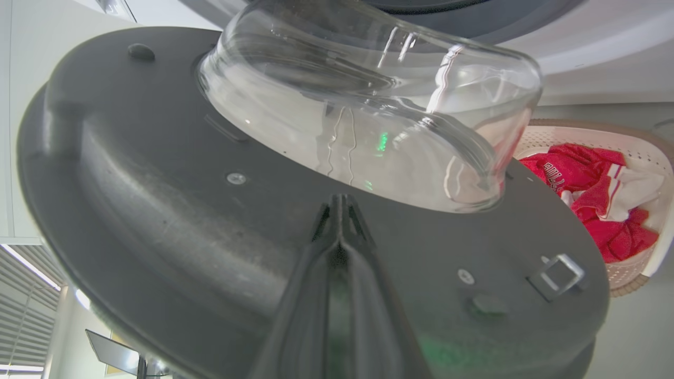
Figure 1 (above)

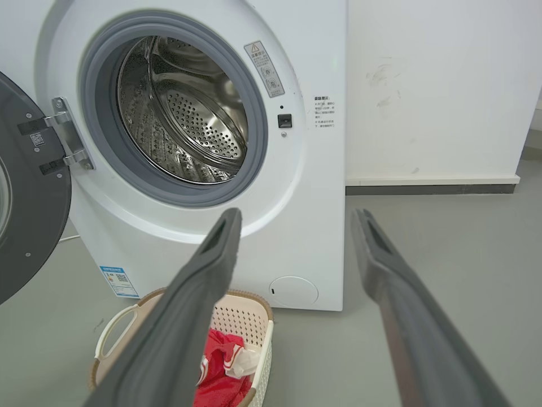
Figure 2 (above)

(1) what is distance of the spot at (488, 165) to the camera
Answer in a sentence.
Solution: The spot at (488, 165) is at a depth of 97.5 cm.
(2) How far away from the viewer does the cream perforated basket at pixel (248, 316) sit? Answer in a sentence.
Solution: Measured from the camera, the cream perforated basket at pixel (248, 316) is 61.2 cm away.
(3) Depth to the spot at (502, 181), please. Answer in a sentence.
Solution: The spot at (502, 181) sits 98.4 cm from the camera.
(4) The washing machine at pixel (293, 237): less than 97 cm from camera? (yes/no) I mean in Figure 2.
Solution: Yes
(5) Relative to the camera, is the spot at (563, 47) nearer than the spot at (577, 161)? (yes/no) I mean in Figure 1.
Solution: Yes
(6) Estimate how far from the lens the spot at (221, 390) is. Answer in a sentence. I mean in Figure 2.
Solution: As far as I can tell, the spot at (221, 390) is 50.9 cm from the camera.
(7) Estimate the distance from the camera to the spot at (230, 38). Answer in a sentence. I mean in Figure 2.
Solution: The camera's distance to the spot at (230, 38) comes out to 40.8 cm.
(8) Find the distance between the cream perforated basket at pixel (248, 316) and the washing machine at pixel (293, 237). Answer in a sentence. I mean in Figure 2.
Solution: The distance separating the cream perforated basket at pixel (248, 316) and the washing machine at pixel (293, 237) is roughly 20.7 cm.
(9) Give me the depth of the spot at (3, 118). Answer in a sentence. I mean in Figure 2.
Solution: The distance between the lens and the spot at (3, 118) is 45.6 cm.
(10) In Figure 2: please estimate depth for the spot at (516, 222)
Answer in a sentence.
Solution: The spot at (516, 222) lies at roughly 87.3 cm from the camera.
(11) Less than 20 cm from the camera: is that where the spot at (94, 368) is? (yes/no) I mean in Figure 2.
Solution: No
